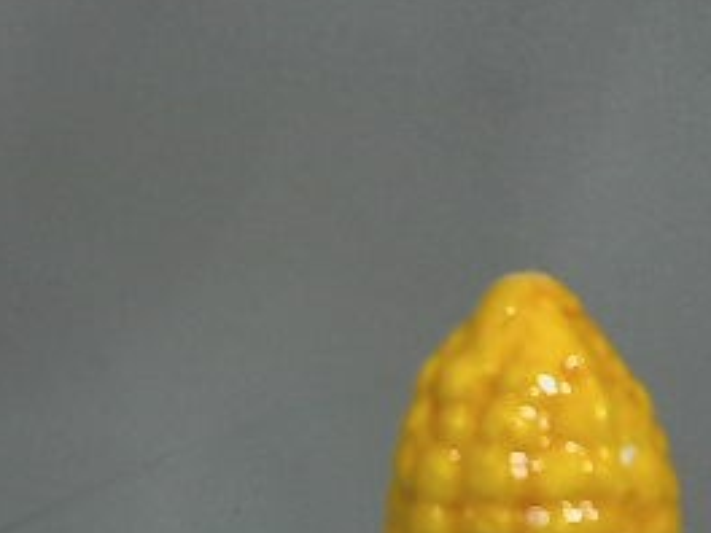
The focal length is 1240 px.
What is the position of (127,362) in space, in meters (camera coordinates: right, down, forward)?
(-0.058, 0.024, 0.326)

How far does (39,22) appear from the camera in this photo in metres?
0.311

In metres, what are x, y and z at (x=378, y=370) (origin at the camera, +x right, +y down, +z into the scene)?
(0.006, 0.026, 0.318)

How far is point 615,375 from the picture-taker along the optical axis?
0.149m

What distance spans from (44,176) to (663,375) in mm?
163

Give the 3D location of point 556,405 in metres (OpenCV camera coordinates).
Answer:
(0.023, 0.016, 0.142)

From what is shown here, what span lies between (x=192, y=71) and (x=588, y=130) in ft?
0.325

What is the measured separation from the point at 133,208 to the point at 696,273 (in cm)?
14.1

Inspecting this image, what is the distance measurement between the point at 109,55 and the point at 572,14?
0.115m

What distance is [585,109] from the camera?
0.298 meters

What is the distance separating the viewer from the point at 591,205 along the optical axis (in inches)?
11.92

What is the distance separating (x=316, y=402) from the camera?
1.057ft

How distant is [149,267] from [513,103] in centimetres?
10.1

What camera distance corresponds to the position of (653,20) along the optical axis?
29.1 centimetres

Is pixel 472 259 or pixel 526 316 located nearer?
pixel 526 316

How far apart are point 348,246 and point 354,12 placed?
5.8 cm

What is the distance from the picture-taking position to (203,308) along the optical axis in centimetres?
32.1

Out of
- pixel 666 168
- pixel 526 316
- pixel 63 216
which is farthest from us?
pixel 63 216

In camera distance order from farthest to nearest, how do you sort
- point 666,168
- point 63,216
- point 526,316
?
point 63,216 > point 666,168 > point 526,316

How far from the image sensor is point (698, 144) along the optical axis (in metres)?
0.296

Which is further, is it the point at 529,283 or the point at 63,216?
the point at 63,216

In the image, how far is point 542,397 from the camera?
14.3 cm

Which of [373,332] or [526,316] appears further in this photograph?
[373,332]
